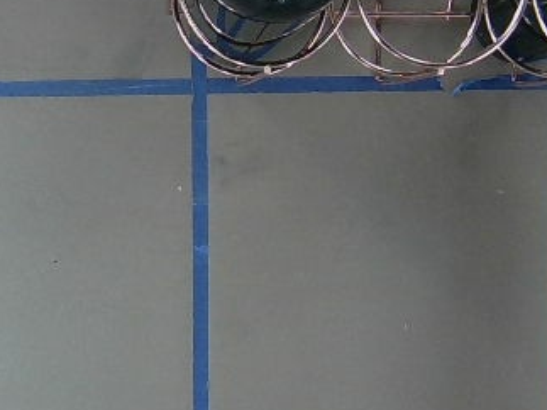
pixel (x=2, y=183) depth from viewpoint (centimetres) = 47.8
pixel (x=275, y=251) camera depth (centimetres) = 50.5
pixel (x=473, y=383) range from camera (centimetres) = 53.2
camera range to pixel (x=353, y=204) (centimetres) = 50.9
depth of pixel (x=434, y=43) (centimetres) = 50.7
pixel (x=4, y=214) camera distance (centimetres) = 47.9
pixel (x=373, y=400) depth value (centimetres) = 52.3
